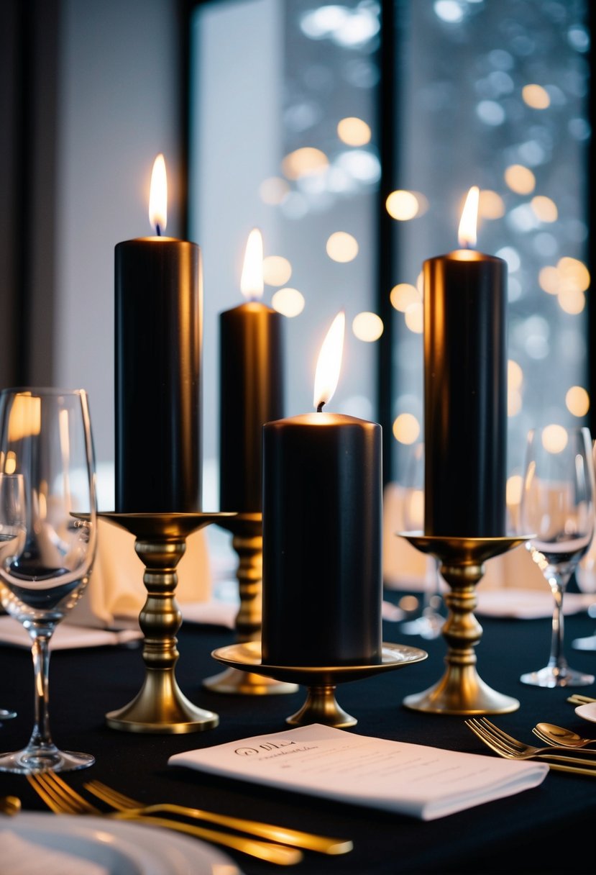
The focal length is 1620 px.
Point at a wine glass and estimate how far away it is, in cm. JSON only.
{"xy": [558, 527], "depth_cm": 129.1}
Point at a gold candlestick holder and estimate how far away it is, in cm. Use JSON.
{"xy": [160, 626], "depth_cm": 111.9}
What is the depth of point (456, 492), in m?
1.204
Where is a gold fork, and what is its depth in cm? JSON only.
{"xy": [80, 806], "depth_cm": 85.4}
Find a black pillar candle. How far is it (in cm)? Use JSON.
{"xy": [159, 375], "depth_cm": 114.1}
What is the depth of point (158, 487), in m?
1.129
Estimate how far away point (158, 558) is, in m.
1.122
